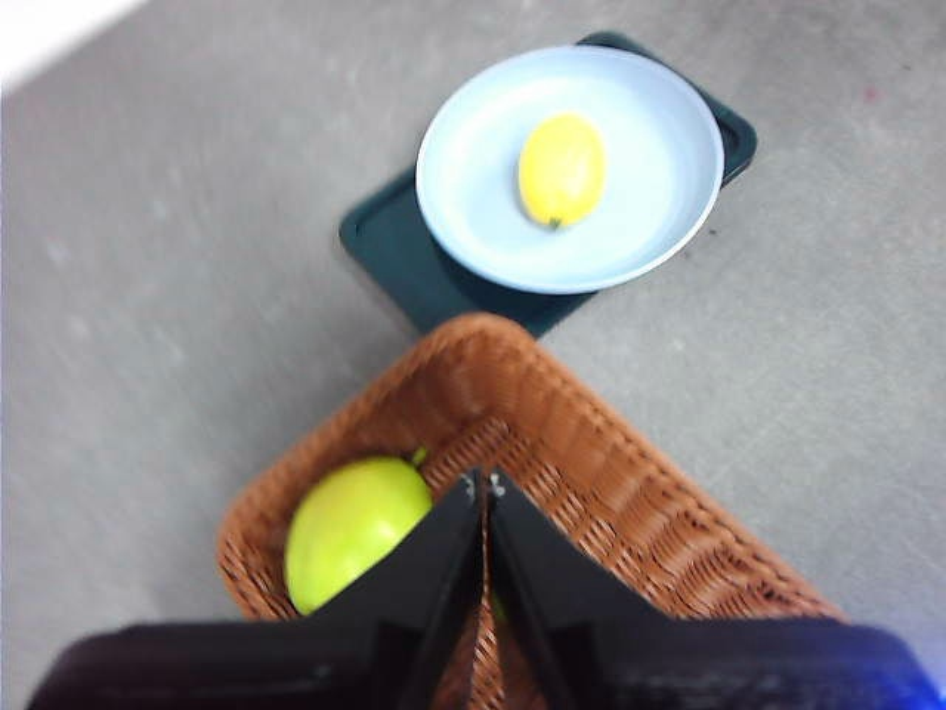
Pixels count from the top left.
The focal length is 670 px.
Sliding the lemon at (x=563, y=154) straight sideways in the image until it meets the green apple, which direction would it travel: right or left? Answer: Left
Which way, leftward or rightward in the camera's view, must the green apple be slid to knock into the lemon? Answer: Rightward
